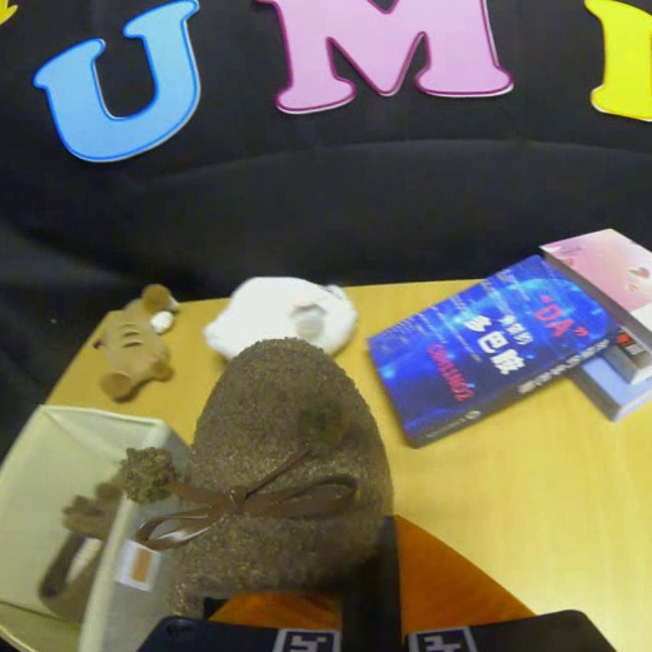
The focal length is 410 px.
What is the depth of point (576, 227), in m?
0.661
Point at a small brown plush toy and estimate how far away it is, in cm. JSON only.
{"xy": [134, 347], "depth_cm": 55.6}
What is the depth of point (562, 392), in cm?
45.6
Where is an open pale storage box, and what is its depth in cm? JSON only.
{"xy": [46, 516], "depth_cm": 29.9}
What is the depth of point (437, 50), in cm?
42.5
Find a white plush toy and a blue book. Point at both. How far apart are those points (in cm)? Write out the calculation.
White plush toy: at (280, 315), depth ≈ 47.3 cm
Blue book: at (484, 347), depth ≈ 44.1 cm
Difference across the image ≈ 23.6 cm
Depth difference = 47.3 - 44.1 = 3.2 cm
Straight-line distance = √(difference across the image² + depth difference²) = √(23.6² + 3.2²) = 23.8 cm
